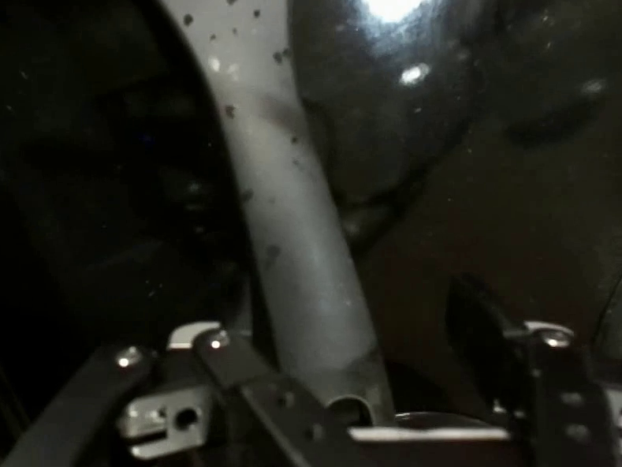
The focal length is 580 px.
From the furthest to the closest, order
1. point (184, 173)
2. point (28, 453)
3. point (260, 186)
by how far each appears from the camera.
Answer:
point (184, 173), point (260, 186), point (28, 453)

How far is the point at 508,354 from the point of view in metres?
0.14

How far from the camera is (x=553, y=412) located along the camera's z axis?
9.8 cm

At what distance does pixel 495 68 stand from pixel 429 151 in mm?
47

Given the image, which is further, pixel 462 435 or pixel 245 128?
pixel 245 128

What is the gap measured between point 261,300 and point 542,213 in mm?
176

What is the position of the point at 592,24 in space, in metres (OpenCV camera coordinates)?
(0.127, -0.095, 0.282)

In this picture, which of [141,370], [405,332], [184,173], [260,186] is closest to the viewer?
[141,370]

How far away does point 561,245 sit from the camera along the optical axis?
297 millimetres

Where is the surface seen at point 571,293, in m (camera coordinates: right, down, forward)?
(0.129, 0.030, 0.303)

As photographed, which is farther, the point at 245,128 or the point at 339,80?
the point at 339,80

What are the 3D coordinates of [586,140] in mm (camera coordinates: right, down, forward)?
(129, -43, 291)

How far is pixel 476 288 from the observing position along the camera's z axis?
0.16 metres

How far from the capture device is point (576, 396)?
103mm

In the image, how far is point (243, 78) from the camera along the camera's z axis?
0.558ft

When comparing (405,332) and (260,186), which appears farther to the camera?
(405,332)

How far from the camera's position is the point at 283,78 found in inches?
6.80

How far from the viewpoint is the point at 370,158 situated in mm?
271

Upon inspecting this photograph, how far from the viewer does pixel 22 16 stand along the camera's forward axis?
22.9 cm

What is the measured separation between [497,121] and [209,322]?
163 mm

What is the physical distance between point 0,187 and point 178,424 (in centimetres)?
17.4

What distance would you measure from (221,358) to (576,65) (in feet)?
0.79

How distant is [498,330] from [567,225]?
17.5 cm
